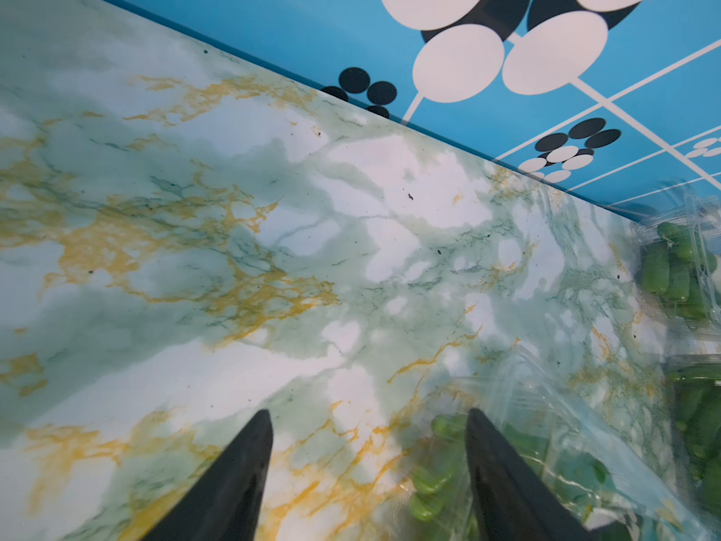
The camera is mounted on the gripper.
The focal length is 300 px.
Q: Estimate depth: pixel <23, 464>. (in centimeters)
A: 10.5 cm.
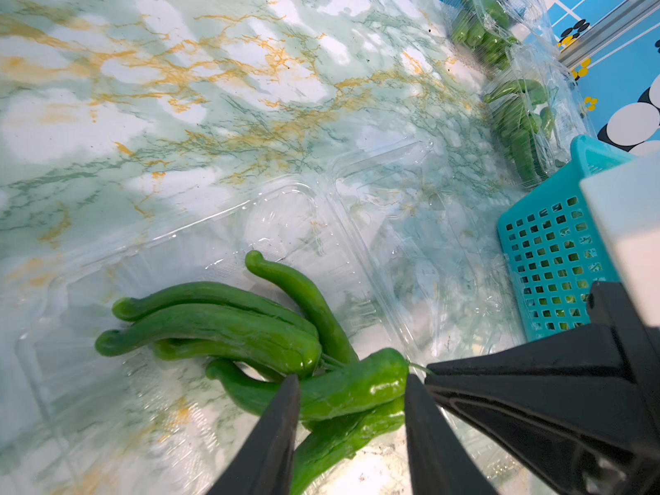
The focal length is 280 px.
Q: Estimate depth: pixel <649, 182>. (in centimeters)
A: 6.8 cm.
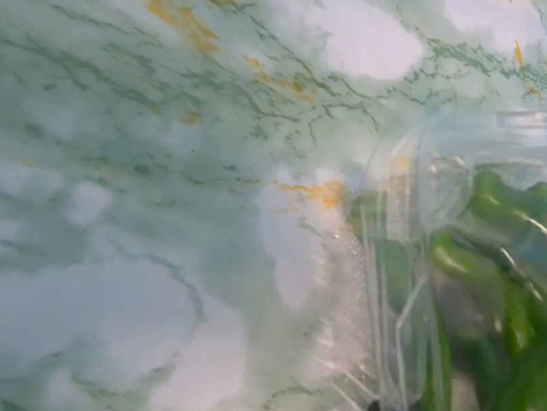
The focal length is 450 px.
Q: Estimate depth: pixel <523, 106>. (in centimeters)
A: 16.8 cm.
